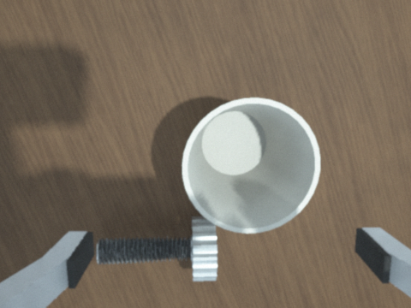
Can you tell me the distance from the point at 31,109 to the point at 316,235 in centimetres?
24.7

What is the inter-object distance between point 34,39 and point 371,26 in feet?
0.818

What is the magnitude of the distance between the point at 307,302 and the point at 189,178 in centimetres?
18.7

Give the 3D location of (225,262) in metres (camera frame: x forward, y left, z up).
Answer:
(0.327, -0.017, -0.091)

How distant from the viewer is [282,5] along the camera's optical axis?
0.944ft

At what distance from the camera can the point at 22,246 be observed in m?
0.314

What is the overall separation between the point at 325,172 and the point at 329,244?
64 mm

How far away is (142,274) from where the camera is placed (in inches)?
12.79

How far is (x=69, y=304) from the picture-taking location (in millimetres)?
327

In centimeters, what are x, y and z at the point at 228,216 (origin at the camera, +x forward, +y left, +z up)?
(24.1, -1.5, -3.9)

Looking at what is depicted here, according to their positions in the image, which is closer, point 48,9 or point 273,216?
point 273,216

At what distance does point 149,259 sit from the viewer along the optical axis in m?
0.291

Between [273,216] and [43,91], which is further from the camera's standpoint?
[43,91]

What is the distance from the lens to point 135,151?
304mm

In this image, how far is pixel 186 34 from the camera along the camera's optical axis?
28.8 centimetres

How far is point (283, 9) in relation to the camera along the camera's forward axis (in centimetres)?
28.8
